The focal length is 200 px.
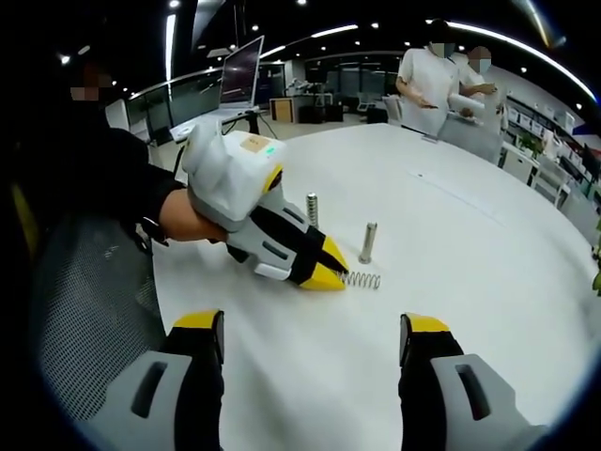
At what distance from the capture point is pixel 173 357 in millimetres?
74

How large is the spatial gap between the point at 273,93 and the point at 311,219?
19.033 ft

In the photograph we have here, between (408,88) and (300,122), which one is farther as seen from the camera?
(300,122)

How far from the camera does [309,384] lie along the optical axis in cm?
13.7

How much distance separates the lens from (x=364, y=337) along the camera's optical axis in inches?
6.67

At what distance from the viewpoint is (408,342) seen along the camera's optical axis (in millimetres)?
105

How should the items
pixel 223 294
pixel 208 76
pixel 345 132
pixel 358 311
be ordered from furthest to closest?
pixel 208 76 → pixel 345 132 → pixel 223 294 → pixel 358 311

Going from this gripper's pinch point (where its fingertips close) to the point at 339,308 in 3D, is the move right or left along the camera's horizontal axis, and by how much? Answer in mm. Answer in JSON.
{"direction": "right", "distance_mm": 30}

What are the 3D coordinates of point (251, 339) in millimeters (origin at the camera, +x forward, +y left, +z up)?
(173, 57, -112)

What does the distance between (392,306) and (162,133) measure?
249.72 inches

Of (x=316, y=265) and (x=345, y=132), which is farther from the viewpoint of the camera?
(x=345, y=132)

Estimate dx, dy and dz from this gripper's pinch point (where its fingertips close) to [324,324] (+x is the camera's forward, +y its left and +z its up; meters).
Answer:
(0.059, -0.013, -0.035)

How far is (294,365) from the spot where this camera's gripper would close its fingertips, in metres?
0.071

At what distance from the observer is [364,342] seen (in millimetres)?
166

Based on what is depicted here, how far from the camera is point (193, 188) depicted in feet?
0.430

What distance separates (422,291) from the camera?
0.201 meters

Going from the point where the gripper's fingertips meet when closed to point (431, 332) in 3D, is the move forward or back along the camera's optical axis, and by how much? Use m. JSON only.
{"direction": "back", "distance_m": 0.025}

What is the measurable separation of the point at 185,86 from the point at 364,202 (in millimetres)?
6244

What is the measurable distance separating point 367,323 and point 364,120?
523.1 centimetres

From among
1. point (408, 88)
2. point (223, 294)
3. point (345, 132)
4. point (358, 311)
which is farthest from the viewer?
point (408, 88)

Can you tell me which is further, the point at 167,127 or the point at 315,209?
the point at 167,127

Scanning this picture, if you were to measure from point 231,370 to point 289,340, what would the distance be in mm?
68

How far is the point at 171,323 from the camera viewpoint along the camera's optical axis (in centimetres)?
17.8

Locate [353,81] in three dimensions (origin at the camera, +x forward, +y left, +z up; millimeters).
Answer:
(4115, -1217, 3929)

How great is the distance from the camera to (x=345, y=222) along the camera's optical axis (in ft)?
1.012

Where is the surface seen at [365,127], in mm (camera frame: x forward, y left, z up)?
(879, -292, 513)

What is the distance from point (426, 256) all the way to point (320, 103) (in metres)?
5.211
